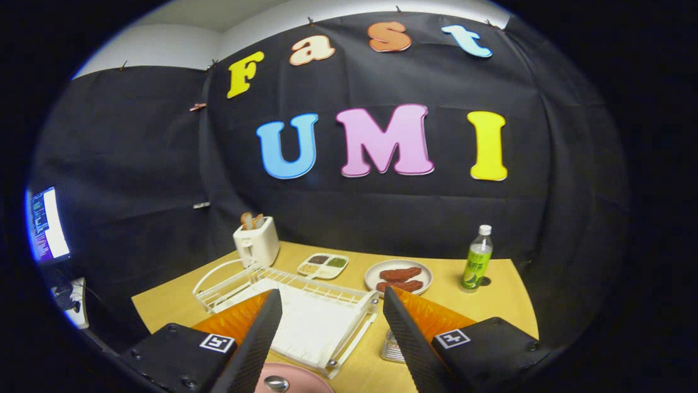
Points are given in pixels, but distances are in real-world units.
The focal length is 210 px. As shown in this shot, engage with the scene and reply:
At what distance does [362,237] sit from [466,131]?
62.4 centimetres

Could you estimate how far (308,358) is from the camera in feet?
0.863

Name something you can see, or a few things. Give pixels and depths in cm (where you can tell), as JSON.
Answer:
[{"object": "spoon", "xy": [281, 387]}, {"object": "tabletop", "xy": [366, 377]}, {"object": "white rack", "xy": [303, 317], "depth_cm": 39.7}, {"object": "small wire basket", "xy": [392, 349]}]

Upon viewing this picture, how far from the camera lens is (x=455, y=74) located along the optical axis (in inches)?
23.51

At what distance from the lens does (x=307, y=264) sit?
0.662 m

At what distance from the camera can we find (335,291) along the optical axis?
502 mm

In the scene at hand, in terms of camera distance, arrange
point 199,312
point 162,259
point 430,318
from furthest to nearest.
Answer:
1. point 162,259
2. point 199,312
3. point 430,318

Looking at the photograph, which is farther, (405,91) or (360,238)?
(360,238)

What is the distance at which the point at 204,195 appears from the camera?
935 mm

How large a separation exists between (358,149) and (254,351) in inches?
29.63

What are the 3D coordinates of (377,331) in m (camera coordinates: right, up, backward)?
(0.069, -0.328, -0.352)

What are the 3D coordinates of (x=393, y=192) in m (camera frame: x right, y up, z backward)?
(0.164, 0.017, -0.751)

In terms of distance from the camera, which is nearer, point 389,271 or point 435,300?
point 435,300

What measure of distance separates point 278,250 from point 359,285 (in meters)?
0.410

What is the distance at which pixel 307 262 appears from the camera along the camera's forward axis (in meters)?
0.678

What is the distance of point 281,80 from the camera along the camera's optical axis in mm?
777

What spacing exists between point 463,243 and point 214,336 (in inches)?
33.29

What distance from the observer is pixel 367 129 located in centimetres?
73.1
